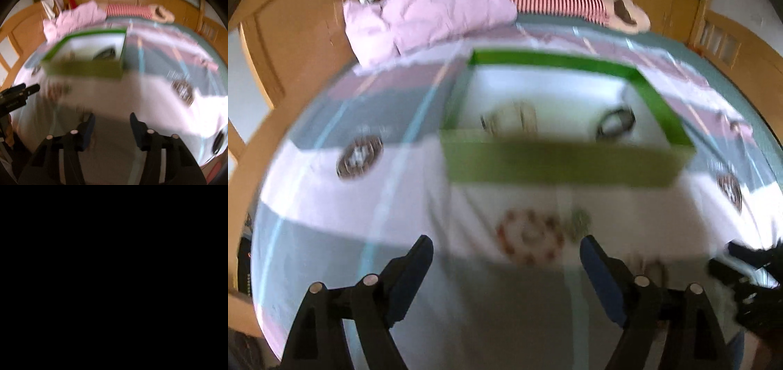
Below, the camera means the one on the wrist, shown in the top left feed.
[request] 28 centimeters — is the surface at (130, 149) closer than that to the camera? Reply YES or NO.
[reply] YES
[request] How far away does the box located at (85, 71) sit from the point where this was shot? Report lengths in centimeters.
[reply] I'd say 21.2 centimeters.
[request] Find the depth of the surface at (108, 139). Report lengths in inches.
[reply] It's about 6.0 inches away.
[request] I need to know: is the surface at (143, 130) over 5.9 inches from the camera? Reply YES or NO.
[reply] NO
